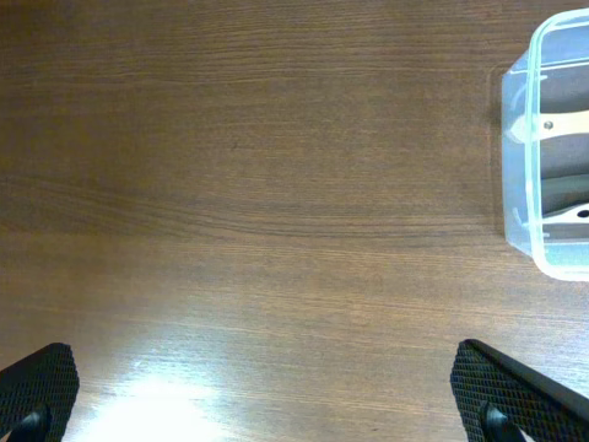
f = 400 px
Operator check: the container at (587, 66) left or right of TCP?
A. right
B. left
A

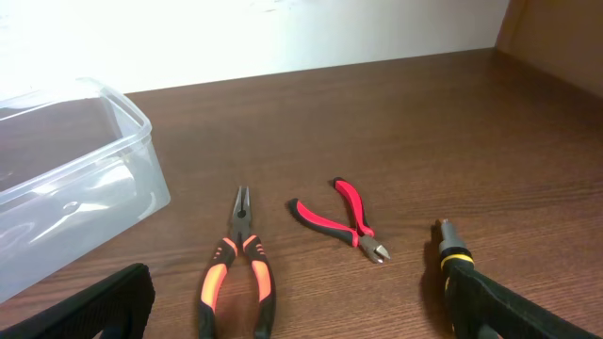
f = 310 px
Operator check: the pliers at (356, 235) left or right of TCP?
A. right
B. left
A

